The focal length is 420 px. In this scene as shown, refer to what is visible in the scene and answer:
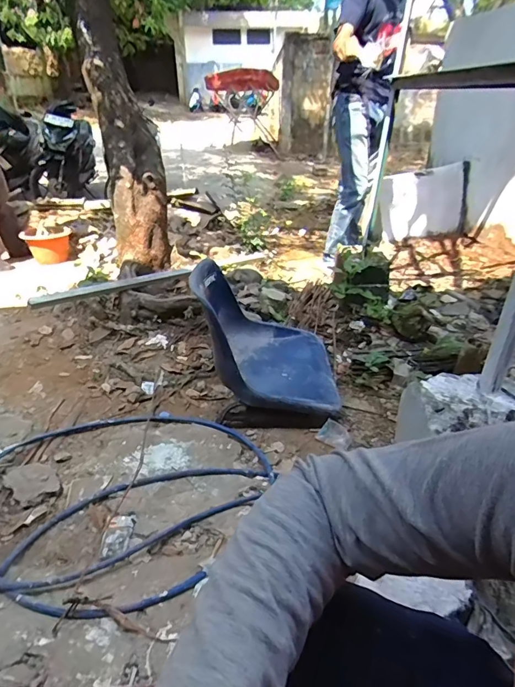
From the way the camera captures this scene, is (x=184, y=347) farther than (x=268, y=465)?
Yes

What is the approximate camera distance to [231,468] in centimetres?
113.6

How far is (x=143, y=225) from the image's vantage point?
6.328 feet

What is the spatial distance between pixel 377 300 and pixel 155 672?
5.148 ft

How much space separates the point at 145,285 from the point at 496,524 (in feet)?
5.884

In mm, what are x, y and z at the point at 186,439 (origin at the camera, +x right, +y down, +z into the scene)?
(-212, 286, 1246)

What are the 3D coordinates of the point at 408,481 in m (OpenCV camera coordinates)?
(0.098, 0.089, 0.272)

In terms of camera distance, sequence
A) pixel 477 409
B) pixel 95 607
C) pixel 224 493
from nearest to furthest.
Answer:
1. pixel 95 607
2. pixel 477 409
3. pixel 224 493

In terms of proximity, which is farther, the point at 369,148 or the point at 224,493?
the point at 369,148

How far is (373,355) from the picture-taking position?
152.4cm

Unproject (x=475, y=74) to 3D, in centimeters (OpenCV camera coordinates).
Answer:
(57.1, -70.6, 109.9)

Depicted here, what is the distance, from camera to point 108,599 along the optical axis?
0.808 m

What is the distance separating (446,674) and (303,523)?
16.3cm

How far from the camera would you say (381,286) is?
6.309 ft

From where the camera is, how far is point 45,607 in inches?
31.98

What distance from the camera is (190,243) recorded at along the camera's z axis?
108.26 inches

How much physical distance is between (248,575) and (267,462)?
915 mm

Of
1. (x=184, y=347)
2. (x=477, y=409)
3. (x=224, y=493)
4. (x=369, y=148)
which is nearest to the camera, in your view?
(x=477, y=409)

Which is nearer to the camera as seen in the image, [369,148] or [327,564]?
[327,564]

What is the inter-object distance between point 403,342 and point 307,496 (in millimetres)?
1505

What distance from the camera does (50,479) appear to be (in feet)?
3.593

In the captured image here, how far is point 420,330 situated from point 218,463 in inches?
40.53

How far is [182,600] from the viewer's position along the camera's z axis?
2.697 feet
